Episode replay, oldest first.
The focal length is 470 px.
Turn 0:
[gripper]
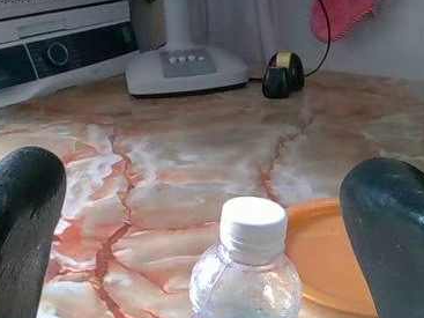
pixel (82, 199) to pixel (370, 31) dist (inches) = 29
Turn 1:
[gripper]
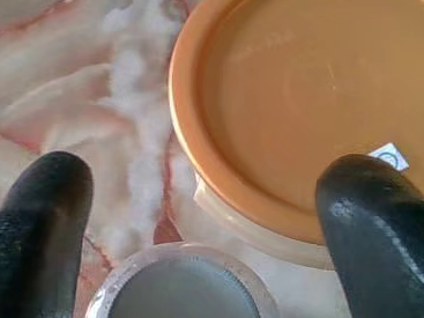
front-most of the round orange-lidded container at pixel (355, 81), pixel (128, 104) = round orange-lidded container at pixel (355, 81)
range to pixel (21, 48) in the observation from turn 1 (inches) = 10
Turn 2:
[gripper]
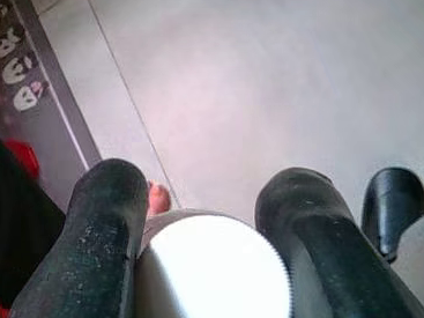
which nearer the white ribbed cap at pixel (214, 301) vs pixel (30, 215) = white ribbed cap at pixel (214, 301)
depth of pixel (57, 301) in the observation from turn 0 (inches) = 14
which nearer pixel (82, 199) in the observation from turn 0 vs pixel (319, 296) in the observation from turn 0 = pixel (319, 296) in the observation from turn 0
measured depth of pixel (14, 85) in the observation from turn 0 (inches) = 38
